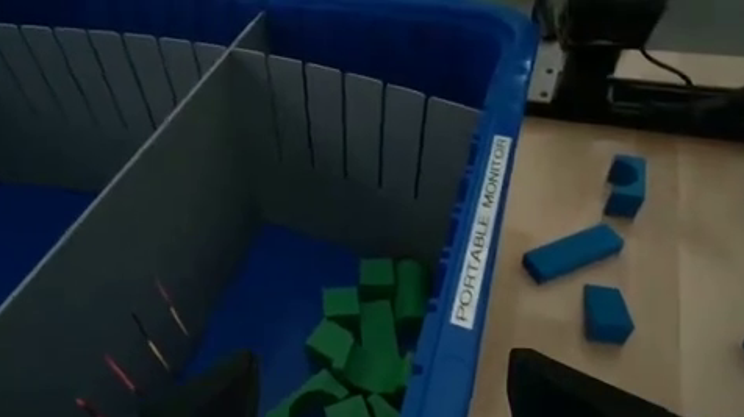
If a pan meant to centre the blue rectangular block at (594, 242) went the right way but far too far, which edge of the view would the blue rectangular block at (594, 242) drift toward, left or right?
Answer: Left
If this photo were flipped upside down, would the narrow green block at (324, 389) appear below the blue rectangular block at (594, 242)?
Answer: No
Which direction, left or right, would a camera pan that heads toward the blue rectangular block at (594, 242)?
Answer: Right
